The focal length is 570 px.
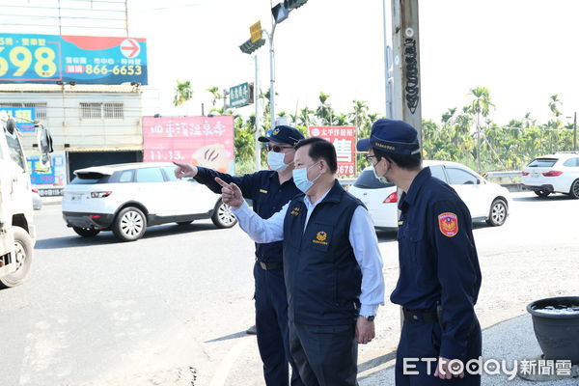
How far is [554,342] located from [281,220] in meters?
2.02

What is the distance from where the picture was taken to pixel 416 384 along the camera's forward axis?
238 centimetres

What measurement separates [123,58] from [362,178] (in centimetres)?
2628

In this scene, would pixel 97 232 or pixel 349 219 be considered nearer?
pixel 349 219

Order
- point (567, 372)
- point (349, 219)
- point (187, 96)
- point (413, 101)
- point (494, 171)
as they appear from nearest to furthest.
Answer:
point (349, 219) < point (567, 372) < point (413, 101) < point (494, 171) < point (187, 96)

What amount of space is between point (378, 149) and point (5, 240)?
19.1 ft

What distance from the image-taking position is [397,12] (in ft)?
14.5

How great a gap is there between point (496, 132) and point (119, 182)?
20.7 metres

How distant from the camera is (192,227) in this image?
13664mm

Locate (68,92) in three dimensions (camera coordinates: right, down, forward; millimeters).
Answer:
(-12836, -5845, 32938)

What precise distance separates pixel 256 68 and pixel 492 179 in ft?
41.3

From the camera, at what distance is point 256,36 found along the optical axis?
18.4 meters

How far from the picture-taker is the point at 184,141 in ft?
101

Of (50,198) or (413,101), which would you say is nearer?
(413,101)

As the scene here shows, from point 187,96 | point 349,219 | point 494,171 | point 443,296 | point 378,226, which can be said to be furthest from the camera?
point 187,96

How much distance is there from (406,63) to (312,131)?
16.3 meters

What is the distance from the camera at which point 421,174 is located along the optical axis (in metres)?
2.49

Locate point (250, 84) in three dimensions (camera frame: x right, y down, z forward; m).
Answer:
(-1.27, -3.54, 18.53)

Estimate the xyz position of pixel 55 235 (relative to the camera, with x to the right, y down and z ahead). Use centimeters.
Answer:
(-521, 96, 1265)

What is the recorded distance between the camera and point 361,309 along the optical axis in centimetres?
281

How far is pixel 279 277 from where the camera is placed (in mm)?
3652

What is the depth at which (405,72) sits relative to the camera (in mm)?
4406

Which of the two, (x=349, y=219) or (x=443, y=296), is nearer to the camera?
(x=443, y=296)
